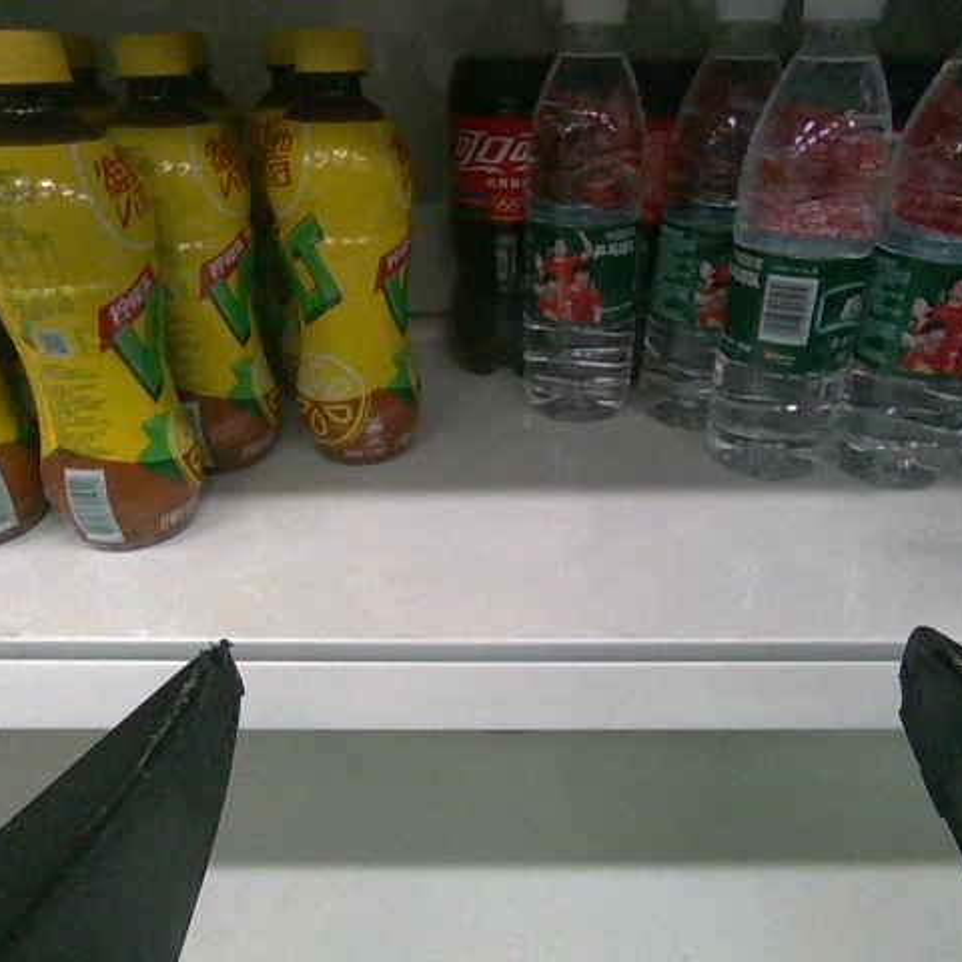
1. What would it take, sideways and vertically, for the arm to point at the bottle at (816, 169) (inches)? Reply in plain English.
Shift it 5.3 in to the right and 0.8 in up.
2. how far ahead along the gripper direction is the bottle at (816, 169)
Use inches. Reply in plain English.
About 11.6 in.
